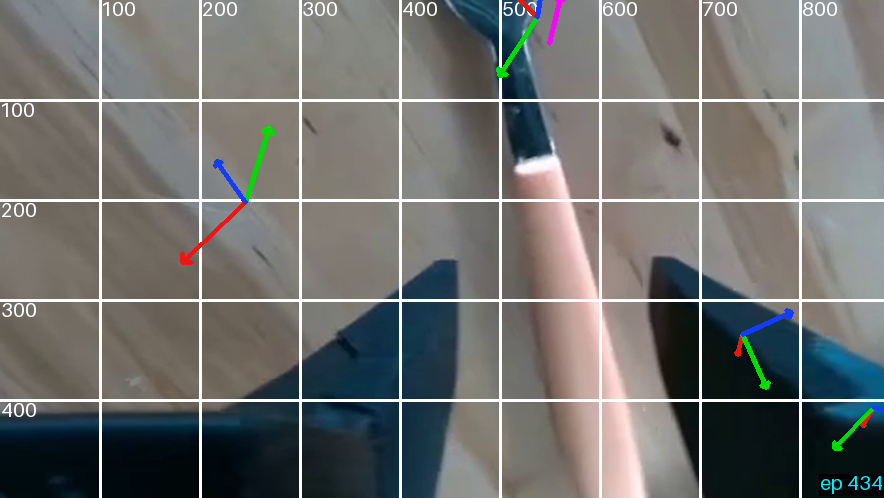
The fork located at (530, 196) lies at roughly 14.2 cm from the camera.
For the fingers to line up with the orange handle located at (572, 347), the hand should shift 0.7 cm right.
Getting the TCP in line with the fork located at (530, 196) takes 0.4 cm left and 0.2 cm up.
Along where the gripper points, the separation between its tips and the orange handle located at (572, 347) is 3.4 cm.
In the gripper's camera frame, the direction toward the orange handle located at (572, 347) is down.
